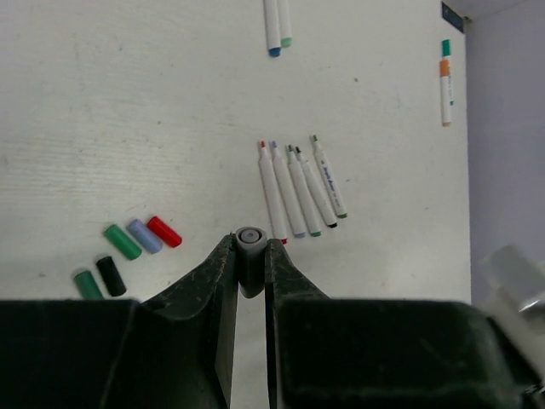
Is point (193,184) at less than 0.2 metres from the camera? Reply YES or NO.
NO

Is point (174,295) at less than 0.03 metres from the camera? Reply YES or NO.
NO

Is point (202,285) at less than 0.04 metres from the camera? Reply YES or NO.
NO

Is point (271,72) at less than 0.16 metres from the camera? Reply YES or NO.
NO

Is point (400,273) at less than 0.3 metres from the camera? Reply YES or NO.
NO

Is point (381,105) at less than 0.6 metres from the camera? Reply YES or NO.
YES

